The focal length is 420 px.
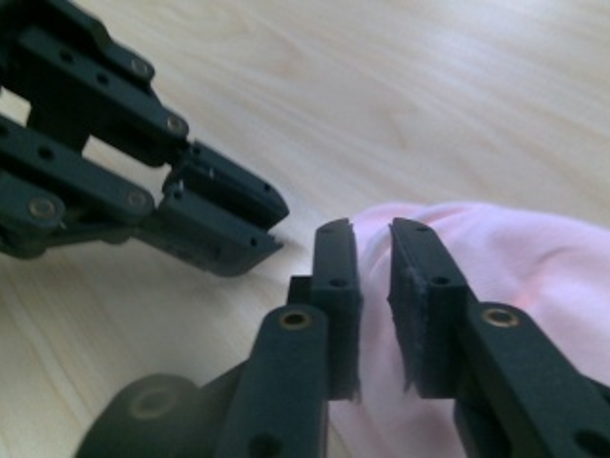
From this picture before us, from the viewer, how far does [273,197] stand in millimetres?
147

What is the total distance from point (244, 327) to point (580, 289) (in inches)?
4.01

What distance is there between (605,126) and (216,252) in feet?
0.530

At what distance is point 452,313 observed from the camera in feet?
0.224

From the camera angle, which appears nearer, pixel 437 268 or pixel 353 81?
pixel 437 268

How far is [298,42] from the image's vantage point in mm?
232

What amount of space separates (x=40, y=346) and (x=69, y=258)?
0.037m

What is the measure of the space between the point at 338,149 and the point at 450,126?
0.050m

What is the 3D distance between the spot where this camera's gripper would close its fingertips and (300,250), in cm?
5.0

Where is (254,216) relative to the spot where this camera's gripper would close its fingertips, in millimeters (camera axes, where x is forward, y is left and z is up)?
(35, 34, 11)

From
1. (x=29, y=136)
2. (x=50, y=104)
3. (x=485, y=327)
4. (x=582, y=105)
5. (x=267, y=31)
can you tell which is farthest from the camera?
(x=267, y=31)

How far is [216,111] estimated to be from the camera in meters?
0.212

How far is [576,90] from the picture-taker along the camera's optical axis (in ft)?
0.571

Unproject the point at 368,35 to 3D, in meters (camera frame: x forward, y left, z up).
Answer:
(0.223, -0.035, 0.106)

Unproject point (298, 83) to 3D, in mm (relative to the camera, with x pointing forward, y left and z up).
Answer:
(212, 3, 75)

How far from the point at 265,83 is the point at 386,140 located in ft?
0.252

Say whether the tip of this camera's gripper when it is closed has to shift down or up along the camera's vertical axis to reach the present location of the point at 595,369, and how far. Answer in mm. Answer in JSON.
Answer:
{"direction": "down", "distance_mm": 26}

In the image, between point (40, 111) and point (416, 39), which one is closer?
point (40, 111)

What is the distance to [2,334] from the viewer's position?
0.163 metres

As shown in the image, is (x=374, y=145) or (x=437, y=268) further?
(x=374, y=145)

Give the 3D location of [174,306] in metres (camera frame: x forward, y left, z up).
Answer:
(0.155, 0.047, -0.028)

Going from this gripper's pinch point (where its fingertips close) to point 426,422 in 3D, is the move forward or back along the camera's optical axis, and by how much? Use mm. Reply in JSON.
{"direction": "back", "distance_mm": 17}

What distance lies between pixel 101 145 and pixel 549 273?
204 millimetres

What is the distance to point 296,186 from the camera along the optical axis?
0.576 ft

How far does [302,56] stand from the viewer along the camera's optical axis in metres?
0.224

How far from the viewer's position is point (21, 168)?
10.5 cm

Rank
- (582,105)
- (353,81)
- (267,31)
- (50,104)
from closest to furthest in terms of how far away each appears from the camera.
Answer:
(50,104), (582,105), (353,81), (267,31)
